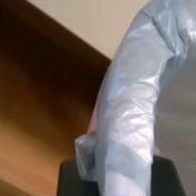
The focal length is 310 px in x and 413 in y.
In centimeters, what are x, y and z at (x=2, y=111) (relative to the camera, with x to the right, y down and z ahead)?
(-15.0, 1.6, 48.0)

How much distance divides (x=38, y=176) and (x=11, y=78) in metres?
0.144

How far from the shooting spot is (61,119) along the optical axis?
0.545 m

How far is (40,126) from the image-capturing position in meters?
0.511

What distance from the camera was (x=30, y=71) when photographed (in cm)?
56.2

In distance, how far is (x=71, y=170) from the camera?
126mm

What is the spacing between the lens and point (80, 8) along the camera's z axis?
294 mm

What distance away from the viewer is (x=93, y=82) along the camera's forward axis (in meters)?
0.653

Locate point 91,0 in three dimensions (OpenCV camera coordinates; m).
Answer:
(-0.007, -0.065, 0.290)

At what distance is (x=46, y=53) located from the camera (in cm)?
61.5

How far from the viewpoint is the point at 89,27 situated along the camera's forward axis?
0.305 meters
